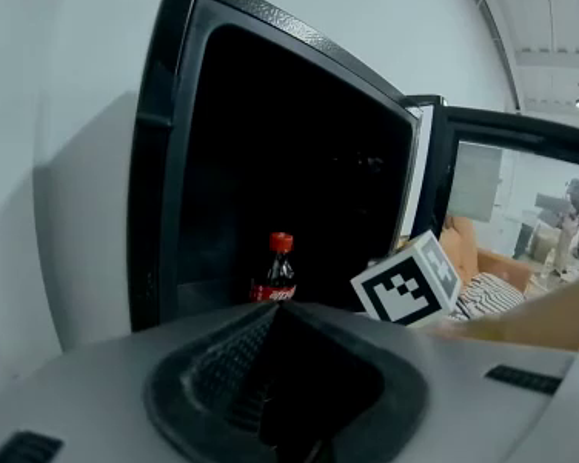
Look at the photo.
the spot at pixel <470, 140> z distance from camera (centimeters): 27.6
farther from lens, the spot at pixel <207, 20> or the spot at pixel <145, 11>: spot at pixel <145, 11>
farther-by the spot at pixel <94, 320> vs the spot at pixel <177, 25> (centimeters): 33.9
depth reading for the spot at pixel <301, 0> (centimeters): 44.4
